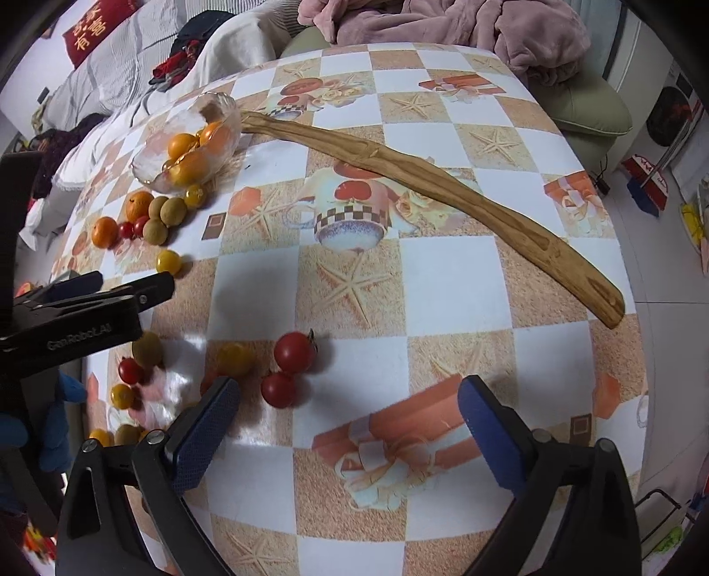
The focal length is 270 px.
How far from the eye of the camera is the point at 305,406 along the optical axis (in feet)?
0.480

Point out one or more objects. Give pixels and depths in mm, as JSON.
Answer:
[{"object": "red tomato", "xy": [278, 390], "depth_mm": 136}, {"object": "long wooden stick", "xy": [443, 195], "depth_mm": 164}]

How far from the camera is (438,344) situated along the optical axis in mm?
146

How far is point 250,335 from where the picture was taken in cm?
16.5

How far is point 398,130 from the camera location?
0.202 meters

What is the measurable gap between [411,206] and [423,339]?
0.297 ft

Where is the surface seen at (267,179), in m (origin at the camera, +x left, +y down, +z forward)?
(0.067, -0.102, 0.204)

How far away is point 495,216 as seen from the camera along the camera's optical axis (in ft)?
0.503

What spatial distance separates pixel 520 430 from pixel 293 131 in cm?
26.5

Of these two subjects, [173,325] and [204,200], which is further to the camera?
[204,200]

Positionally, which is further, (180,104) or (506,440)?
(180,104)

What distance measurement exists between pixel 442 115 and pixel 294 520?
34.0 cm

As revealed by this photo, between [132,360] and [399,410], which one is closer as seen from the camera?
[399,410]

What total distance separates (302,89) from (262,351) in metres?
0.297

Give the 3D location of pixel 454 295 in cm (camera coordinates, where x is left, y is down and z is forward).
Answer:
(-6.3, -0.4, 15.3)

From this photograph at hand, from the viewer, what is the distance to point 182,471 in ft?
0.195

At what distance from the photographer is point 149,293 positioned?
13.0 cm

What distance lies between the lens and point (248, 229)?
0.190 meters
